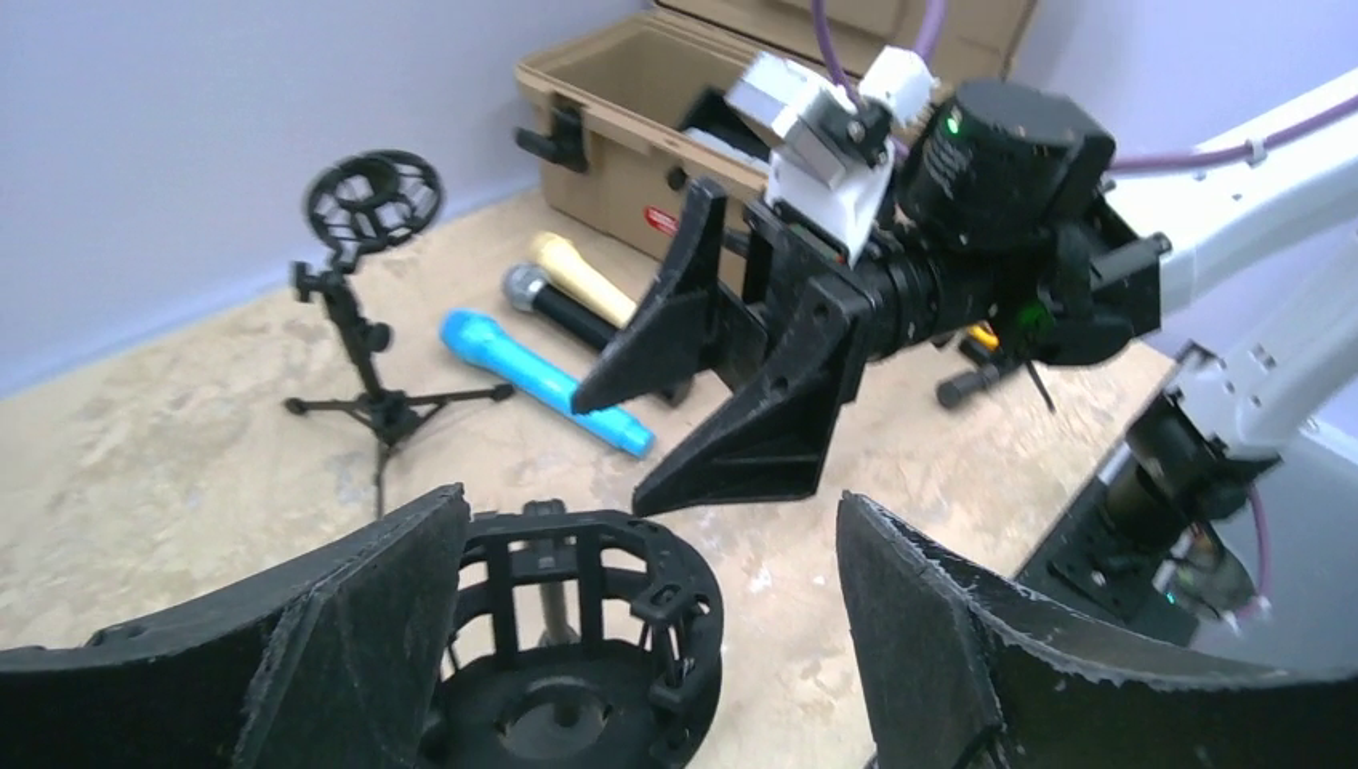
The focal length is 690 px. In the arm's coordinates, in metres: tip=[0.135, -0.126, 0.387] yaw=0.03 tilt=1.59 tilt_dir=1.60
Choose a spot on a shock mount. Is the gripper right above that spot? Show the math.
Shock mount: at (375, 199)
Where the gripper would land: (640, 667)
Error right in the picture ≈ -0.203 m
Error up in the picture ≈ 0.348 m
Picture right, in the arm's axes = (cos(yaw), sin(yaw)) = (cos(0.03), sin(0.03)) = (1.000, 0.030)
Picture up, in the arm's axes = (-sin(yaw), cos(yaw)) = (-0.030, 1.000)
Move = error right × picture right + error up × picture up = -0.203 × (1.000, 0.030) + 0.348 × (-0.030, 1.000) = (-0.213, 0.342) m
Goal = tip + move = (0.135, -0.126) + (-0.213, 0.342) = (-0.078, 0.216) m
Distance to move = √((-0.213)² + 0.342²) = 0.403 m
Lined up (within 0.02 m)? 0.403 ≥ 0.02, so no
